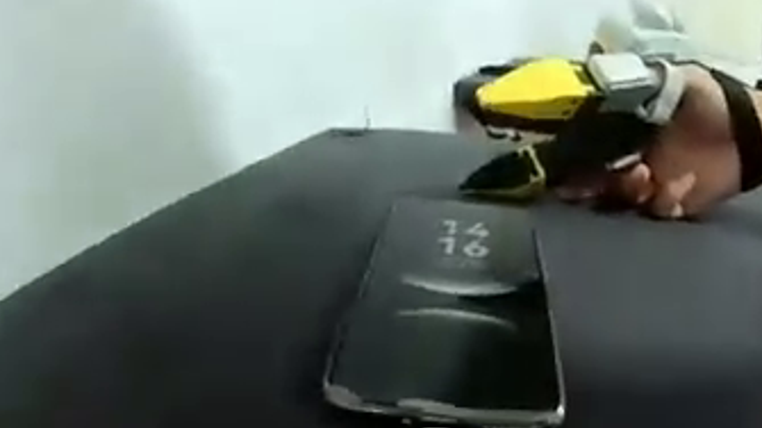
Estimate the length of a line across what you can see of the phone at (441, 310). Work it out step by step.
Real span ≈ 7.7 cm
Edge pixels: (353, 298), (551, 326)
Span in pixels = √((551 - 353)² + (326 - 298)²) = 200 px
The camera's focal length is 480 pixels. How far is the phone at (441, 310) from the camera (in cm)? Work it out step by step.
Distance from the camera = focal length · real span / span in pixels = 480 · 7.7 / 200 = 18.5 cm
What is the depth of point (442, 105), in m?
0.893
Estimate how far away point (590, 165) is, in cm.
30.3
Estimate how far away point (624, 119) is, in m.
0.280
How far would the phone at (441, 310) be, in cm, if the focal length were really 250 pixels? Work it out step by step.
Distance from the camera = focal length · real span / span in pixels = 250 · 7.7 / 200 = 9.6 cm
